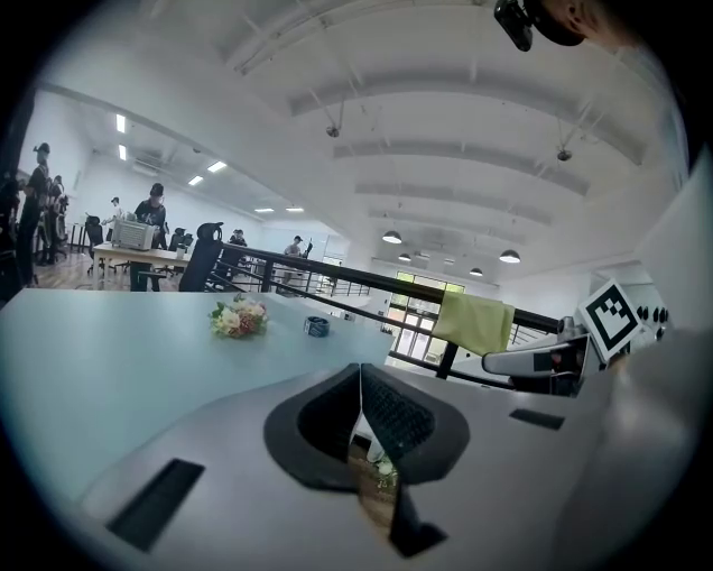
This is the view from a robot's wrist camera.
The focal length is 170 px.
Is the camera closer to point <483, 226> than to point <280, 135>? No.
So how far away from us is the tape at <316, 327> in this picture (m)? 0.54 metres.
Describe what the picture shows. A fisheye view over a gripper shows a pale blue table with a small bunch of flowers and a dark blue ring-shaped object, with a black railing and several people in a large white room behind it.
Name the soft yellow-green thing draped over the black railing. A cloth or towel.
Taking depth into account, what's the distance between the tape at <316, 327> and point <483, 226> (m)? 5.70 metres.
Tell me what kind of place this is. It is a large, bright indoor workspace with white walls and a high ceiling.
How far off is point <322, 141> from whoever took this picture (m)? 2.98 metres.
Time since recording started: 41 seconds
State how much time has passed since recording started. 41 seconds have passed since recording started.
